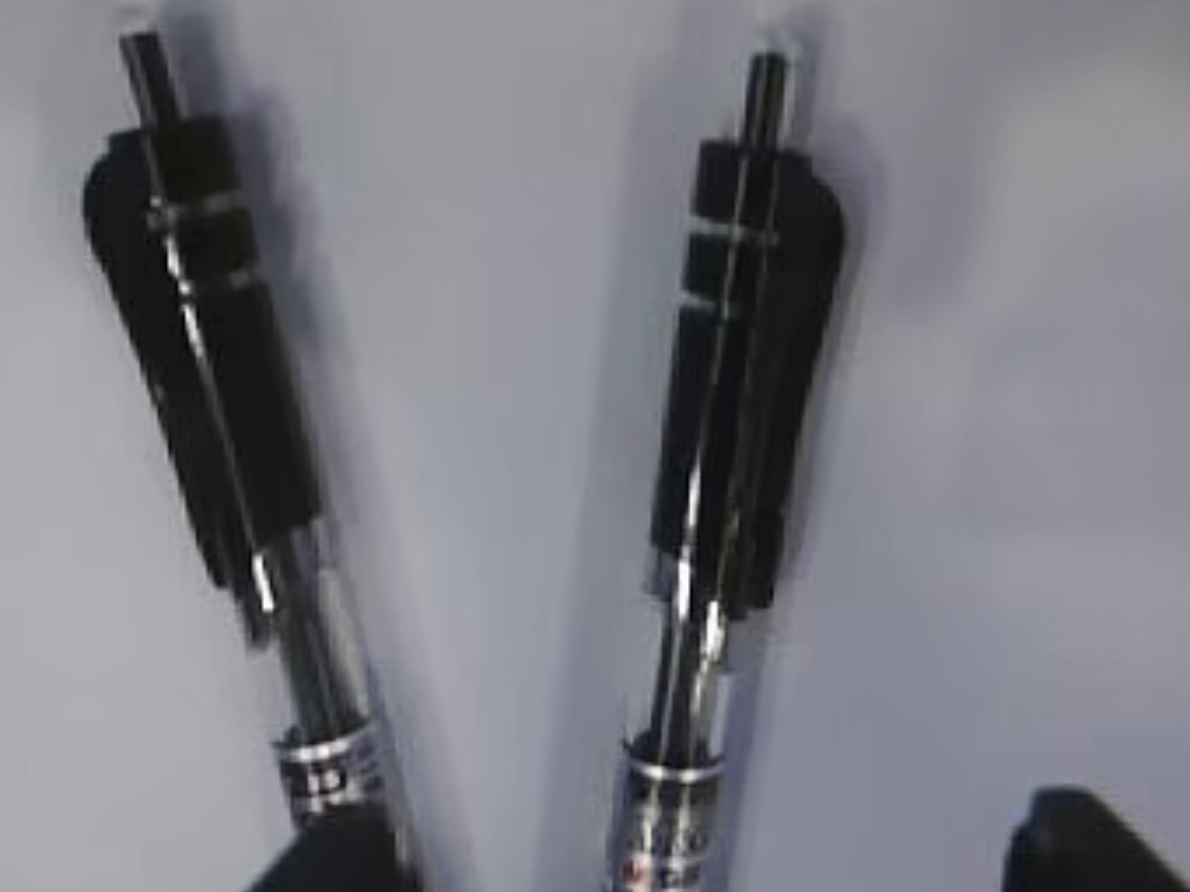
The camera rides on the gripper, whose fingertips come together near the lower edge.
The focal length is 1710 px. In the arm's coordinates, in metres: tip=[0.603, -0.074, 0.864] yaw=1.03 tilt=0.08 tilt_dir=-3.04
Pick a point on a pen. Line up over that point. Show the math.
Pen: at (764, 246)
Where the gripper would land: (706, 519)
Gap right in the picture ≈ 0.005 m
Gap up in the picture ≈ 0.028 m
Picture right, in the arm's axes = (cos(yaw), sin(yaw)) = (cos(1.03), sin(1.03)) = (0.515, 0.857)
Picture up, in the arm's axes = (-sin(yaw), cos(yaw)) = (-0.857, 0.515)
Move = gap right × picture right + gap up × picture up = 0.005 × (0.515, 0.857) + 0.028 × (-0.857, 0.515) = (-0.021, 0.019) m
Target = tip + move = (0.603, -0.074) + (-0.021, 0.019) = (0.582, -0.055) m
Distance to move = √((-0.021)² + 0.019²) = 0.028 m
Lined up to begin with (within 0.02 m)? 0.028 ≥ 0.02, so no
